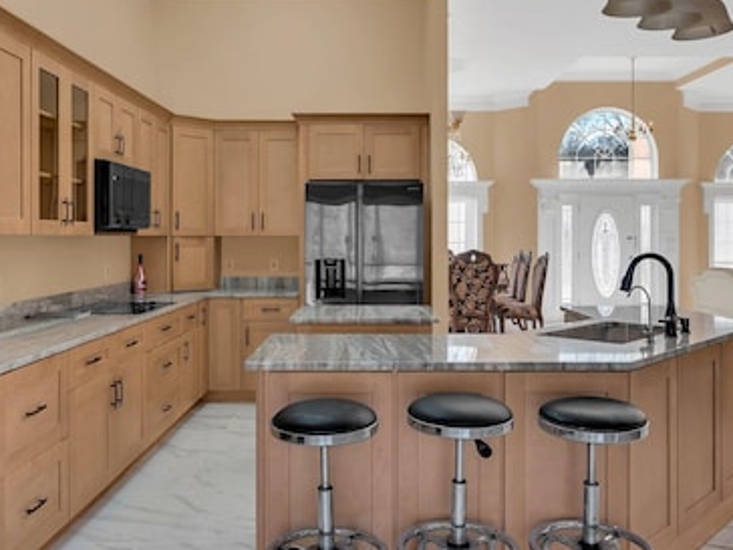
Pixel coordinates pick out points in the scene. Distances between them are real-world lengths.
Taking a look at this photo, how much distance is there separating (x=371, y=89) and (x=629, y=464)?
13.4 feet

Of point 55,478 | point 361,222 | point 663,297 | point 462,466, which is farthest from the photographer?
point 663,297

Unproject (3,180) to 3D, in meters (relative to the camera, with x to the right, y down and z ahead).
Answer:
(-1.58, -0.41, 3.04)

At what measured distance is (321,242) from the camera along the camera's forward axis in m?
5.10

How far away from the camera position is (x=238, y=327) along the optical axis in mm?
5528

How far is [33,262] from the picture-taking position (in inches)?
151

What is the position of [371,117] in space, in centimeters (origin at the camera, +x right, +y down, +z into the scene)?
(4, -118, 526)

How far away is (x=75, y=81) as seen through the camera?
3763 mm

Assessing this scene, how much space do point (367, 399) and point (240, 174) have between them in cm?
360

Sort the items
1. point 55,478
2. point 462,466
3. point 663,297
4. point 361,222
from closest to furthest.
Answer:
point 462,466, point 55,478, point 361,222, point 663,297

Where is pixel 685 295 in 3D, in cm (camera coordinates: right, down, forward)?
(495, 32, 1083)

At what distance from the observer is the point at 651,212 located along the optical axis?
34.5 ft

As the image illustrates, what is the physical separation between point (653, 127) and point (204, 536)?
9.51 m

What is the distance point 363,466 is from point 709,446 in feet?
5.41

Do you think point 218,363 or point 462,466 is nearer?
point 462,466

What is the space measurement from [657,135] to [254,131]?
723 cm

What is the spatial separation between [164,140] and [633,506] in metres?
4.24

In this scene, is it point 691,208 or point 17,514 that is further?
point 691,208

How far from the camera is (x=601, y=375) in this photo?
2583 millimetres

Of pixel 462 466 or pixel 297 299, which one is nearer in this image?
pixel 462 466

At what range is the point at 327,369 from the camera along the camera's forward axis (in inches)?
97.8

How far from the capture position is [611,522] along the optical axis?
261 centimetres

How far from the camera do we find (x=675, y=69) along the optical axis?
32.1 ft
